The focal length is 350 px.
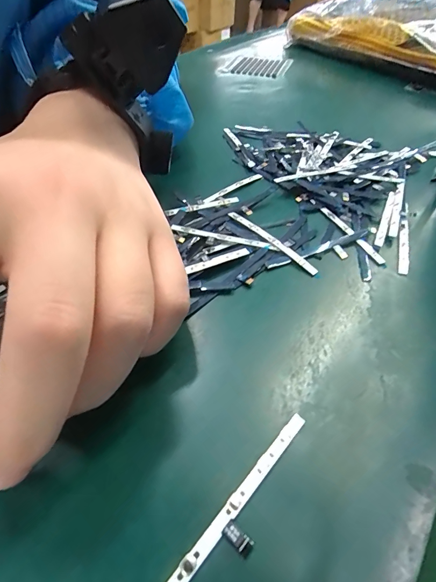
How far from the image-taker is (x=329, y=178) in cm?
21.0

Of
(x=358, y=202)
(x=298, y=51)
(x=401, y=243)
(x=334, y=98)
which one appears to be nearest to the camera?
(x=401, y=243)

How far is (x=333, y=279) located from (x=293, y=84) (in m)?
0.40

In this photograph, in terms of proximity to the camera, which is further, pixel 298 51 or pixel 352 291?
pixel 298 51

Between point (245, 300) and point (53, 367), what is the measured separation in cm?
11.3

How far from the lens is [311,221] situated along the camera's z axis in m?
0.19

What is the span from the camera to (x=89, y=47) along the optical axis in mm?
152

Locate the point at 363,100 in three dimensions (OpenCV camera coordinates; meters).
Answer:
(0.154, -0.201, 0.368)

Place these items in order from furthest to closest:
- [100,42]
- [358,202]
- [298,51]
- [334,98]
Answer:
1. [298,51]
2. [334,98]
3. [358,202]
4. [100,42]

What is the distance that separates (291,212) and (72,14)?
0.16m

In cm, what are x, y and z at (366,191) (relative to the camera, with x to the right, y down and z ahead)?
(8.9, -6.0, 20.9)

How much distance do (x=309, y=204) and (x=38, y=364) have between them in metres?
0.17

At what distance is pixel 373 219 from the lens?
18.7 cm

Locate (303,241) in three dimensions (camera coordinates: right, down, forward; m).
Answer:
(0.044, -0.026, 0.177)

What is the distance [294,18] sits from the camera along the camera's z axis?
0.47 m

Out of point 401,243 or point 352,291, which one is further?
point 401,243

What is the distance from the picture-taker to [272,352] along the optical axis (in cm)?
18.2

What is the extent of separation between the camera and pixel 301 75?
448mm

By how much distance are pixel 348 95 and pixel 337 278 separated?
1.071 ft

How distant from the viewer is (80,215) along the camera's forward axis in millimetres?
97

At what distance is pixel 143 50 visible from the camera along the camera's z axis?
151 millimetres

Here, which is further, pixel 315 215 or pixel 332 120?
pixel 332 120

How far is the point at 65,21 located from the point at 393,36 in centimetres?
37.6
